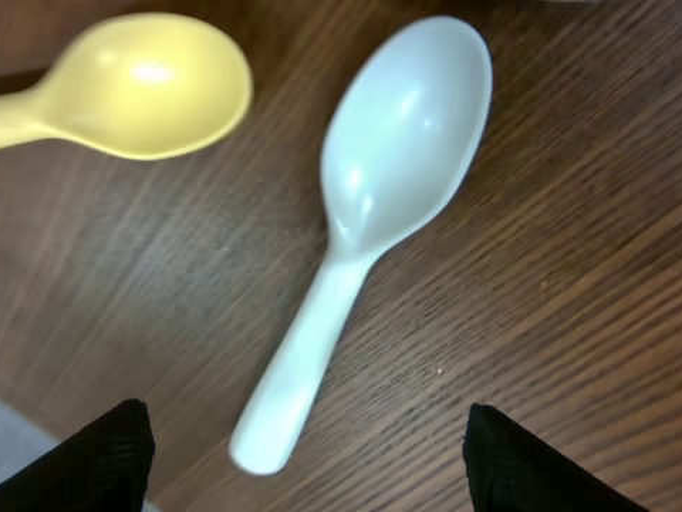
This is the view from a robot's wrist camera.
What's the depth to the spot at pixel (600, 406)?
Options: 89 millimetres | 56 millimetres | 143 millimetres
=> 143 millimetres
how far away is the spot at pixel (188, 343) from the camera in this shot
Options: 153 millimetres | 88 millimetres
=> 153 millimetres
How much further from the lens than the spot at pixel (220, 54) is the spot at pixel (287, 367)?
Options: 80 millimetres | 44 millimetres
=> 44 millimetres
What's farther from the viewpoint: the spot at pixel (223, 322) or the spot at pixel (360, 123)?
Options: the spot at pixel (223, 322) | the spot at pixel (360, 123)
=> the spot at pixel (223, 322)
In this picture, how far from the camera is the spot at pixel (100, 127)?
Options: 112 millimetres | 180 millimetres
=> 112 millimetres
Measure the straight-line distance from the spot at pixel (360, 123) to the spot at pixel (287, 367).
Options: 17 millimetres | 37 millimetres | 80 millimetres
=> 80 millimetres
